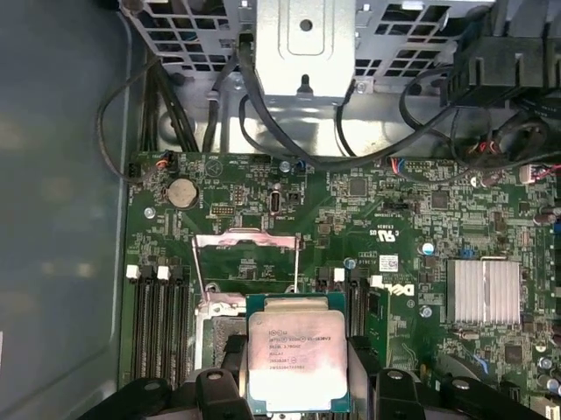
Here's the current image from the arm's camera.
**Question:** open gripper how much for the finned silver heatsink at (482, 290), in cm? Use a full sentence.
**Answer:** The span of the finned silver heatsink at (482, 290) from edge to edge is 5 cm.

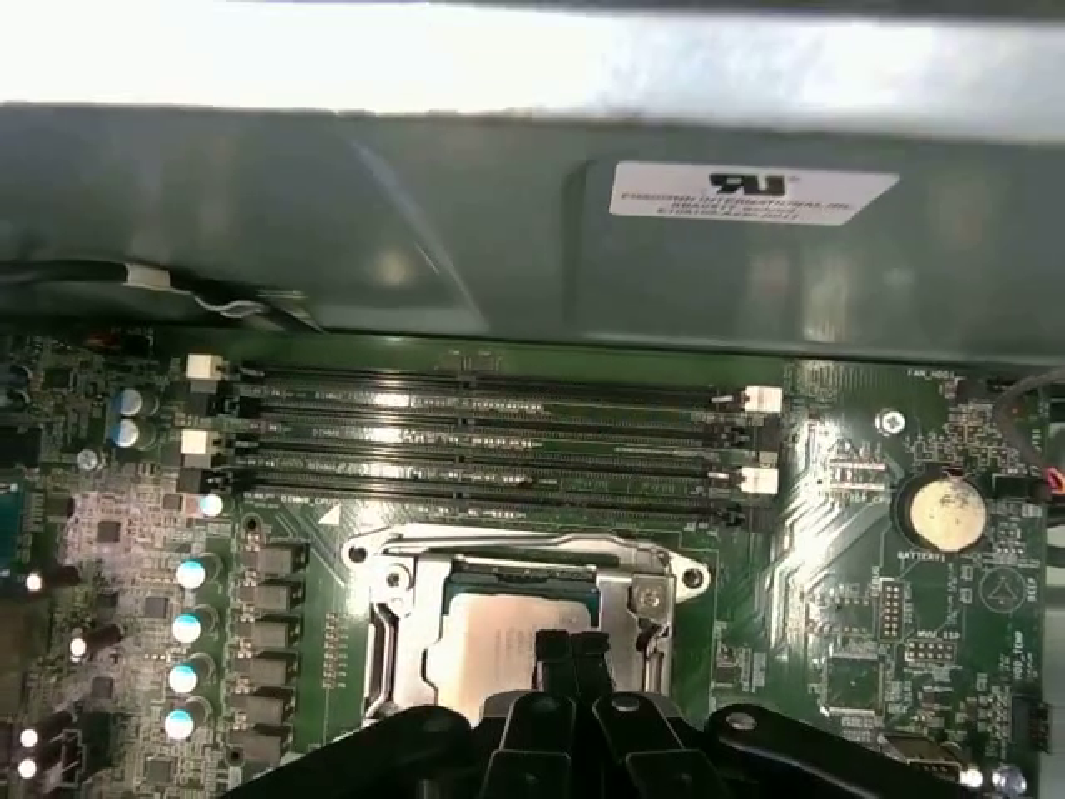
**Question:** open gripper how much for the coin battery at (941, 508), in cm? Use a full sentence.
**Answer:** The span of the coin battery at (941, 508) from edge to edge is 2 cm.

